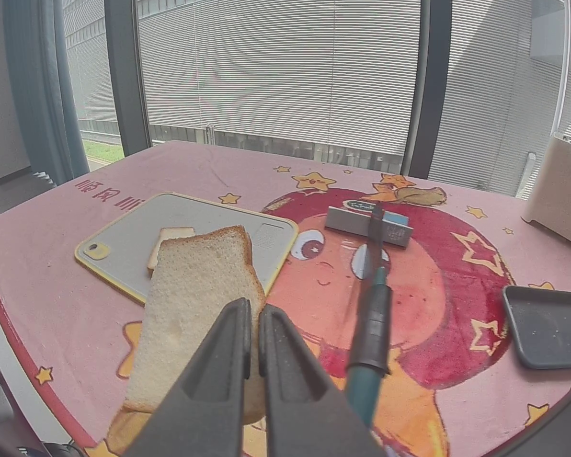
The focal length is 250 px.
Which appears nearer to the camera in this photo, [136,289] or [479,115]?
[136,289]

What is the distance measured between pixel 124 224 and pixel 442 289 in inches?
16.51

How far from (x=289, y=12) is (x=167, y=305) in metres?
0.995

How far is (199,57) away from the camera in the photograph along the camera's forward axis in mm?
909

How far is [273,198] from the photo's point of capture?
1.382 ft

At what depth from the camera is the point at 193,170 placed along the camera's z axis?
50.0 centimetres

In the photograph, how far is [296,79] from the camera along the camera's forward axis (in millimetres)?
836

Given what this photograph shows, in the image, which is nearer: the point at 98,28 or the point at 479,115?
the point at 479,115

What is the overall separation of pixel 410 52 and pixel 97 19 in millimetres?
1766

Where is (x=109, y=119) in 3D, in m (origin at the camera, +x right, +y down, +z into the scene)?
(-1.207, -0.711, 1.357)

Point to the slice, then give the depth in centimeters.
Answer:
[195, 298], 9.8 centimeters

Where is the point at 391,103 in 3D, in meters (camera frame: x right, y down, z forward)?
(0.379, -0.414, 0.769)

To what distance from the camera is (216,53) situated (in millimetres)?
876

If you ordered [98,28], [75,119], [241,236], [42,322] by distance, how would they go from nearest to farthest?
[241,236]
[42,322]
[98,28]
[75,119]

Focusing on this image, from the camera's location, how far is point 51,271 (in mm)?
239

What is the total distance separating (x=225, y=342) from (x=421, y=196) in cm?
46.7

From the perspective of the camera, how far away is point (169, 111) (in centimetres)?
114.6

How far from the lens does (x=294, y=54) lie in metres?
0.781
